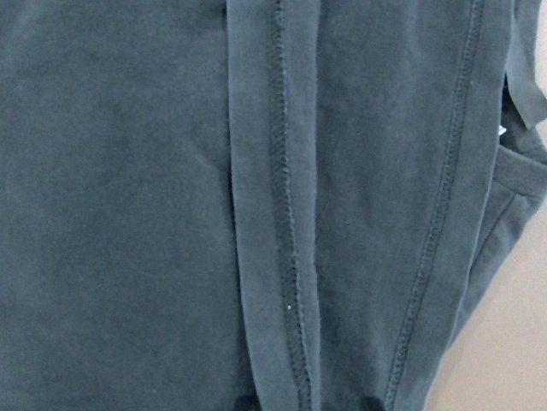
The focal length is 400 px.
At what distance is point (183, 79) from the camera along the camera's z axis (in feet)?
0.53

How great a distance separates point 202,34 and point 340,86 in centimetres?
6.4

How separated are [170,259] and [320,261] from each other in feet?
0.21

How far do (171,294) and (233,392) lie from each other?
0.05 metres

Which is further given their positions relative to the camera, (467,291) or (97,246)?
(467,291)

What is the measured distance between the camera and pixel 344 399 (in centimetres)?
16.8

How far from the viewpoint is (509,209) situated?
180mm

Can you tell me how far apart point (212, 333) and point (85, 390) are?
2.13 inches

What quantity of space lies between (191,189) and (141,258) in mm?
34

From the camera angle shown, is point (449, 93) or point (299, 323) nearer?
point (299, 323)

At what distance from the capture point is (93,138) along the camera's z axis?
6.32 inches

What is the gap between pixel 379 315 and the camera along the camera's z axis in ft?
0.56

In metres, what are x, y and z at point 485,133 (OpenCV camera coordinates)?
(0.095, -0.032, 0.178)

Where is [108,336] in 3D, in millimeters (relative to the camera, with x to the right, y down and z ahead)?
(-66, 52, 156)

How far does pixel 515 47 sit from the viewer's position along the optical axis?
0.612ft

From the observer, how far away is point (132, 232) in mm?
159

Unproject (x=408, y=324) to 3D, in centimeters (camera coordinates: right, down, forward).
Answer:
(5.8, 5.2, 17.2)

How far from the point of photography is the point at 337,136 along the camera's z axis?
6.93 inches

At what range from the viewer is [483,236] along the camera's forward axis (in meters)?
0.18

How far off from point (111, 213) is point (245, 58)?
83 millimetres
